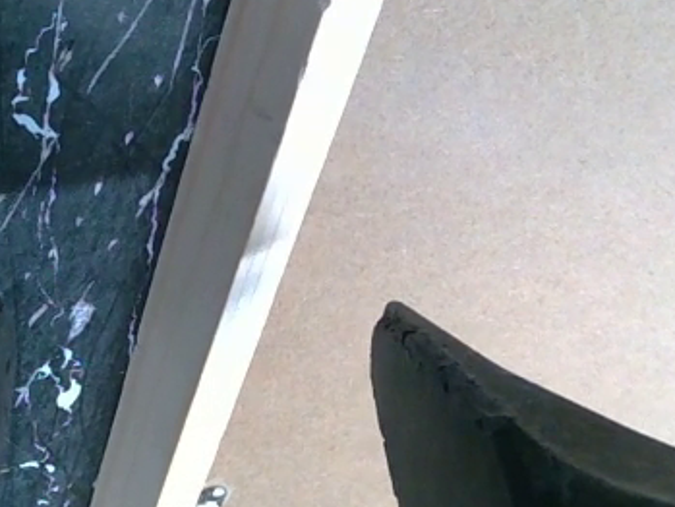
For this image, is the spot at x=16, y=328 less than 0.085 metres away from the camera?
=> No
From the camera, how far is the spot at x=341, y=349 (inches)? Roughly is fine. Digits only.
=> 8
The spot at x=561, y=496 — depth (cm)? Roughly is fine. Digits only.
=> 8
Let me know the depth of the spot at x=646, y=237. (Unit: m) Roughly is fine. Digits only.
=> 0.24
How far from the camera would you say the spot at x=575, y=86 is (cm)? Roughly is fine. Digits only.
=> 19
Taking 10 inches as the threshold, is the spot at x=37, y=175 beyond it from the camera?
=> No
